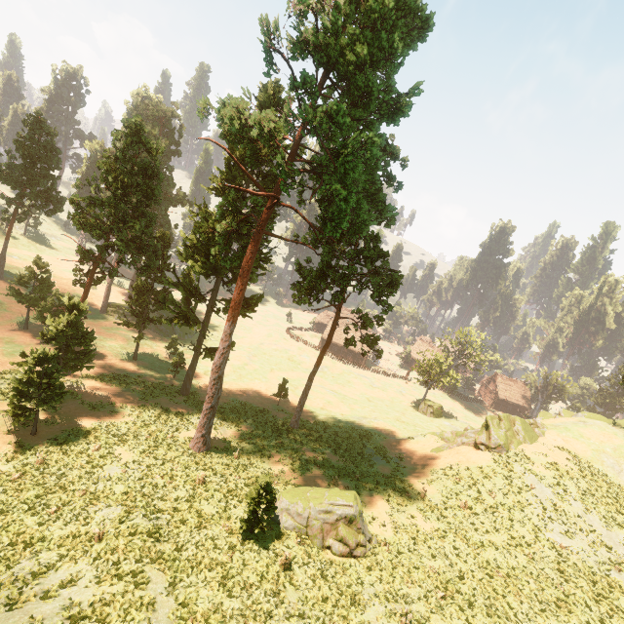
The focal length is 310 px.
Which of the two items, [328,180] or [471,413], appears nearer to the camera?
[328,180]

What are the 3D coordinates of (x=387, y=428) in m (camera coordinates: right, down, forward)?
(9.61, 14.82, 39.69)

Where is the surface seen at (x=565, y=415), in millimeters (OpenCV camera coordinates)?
(31120, 12772, 38375)

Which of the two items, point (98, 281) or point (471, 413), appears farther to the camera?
point (471, 413)

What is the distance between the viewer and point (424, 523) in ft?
69.6

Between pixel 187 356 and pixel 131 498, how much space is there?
3223 cm

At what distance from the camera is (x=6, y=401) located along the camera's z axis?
75.7 feet

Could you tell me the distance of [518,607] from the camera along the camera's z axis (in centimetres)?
1619

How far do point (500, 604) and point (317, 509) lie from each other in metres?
10.4

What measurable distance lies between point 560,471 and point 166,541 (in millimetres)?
28490

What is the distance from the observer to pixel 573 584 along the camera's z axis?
17578 millimetres

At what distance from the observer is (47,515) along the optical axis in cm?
1539

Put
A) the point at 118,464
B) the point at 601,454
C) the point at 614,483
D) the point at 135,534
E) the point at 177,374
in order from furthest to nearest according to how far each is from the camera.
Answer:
the point at 177,374 → the point at 601,454 → the point at 614,483 → the point at 118,464 → the point at 135,534

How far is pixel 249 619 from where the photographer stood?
11.8 metres

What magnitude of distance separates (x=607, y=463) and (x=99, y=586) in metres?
38.8

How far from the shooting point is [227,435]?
28.2 metres

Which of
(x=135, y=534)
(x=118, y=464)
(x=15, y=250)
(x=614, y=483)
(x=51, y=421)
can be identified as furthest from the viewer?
(x=15, y=250)

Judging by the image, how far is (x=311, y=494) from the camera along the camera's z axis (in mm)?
19453

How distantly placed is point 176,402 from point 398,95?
108ft

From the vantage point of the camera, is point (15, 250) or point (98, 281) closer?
point (98, 281)

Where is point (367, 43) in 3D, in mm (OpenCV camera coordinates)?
(3286, -16022, 18609)

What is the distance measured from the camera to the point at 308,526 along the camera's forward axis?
59.7 feet

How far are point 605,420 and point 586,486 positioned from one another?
17944mm
